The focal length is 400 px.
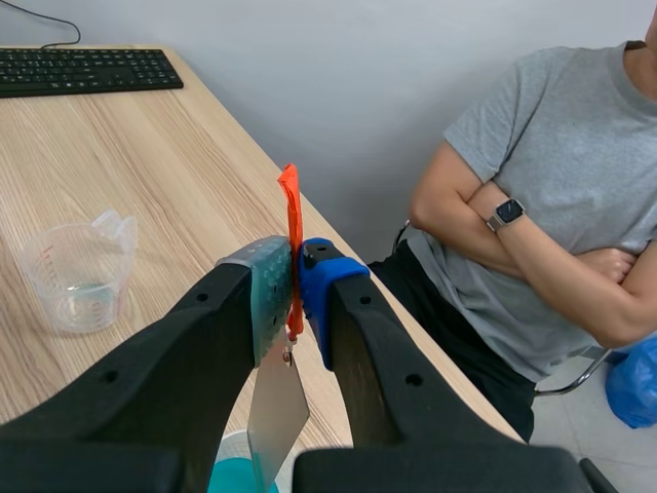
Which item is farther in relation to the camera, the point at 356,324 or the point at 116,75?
the point at 116,75

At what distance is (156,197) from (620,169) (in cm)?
70.6

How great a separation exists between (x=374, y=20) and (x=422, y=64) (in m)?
0.135

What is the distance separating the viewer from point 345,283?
9.9 cm

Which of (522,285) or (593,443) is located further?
(593,443)

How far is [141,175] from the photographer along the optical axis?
0.590 meters

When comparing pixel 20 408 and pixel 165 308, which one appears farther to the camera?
pixel 165 308

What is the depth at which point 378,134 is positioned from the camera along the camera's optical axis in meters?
0.963

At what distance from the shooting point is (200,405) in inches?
3.25

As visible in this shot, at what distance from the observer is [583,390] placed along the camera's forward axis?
61.69 inches

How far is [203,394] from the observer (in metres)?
0.084

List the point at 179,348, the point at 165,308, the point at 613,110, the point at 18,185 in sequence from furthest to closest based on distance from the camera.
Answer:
1. the point at 613,110
2. the point at 18,185
3. the point at 165,308
4. the point at 179,348

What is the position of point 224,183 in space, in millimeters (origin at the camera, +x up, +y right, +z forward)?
(96, -174, 634)

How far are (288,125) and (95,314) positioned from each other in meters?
0.673

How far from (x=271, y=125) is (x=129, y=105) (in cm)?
34.5

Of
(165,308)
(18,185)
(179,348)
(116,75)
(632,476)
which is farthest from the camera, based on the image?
(632,476)

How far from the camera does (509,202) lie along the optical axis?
2.229 feet

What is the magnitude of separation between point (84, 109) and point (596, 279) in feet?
2.819

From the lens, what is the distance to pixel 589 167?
2.101 feet

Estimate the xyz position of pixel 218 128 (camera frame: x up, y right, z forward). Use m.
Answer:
(0.207, -0.209, 0.718)

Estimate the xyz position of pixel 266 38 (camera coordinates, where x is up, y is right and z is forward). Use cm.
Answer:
(42.3, -14.1, 81.9)

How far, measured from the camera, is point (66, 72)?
2.174 feet

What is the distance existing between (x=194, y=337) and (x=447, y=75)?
35.51 inches
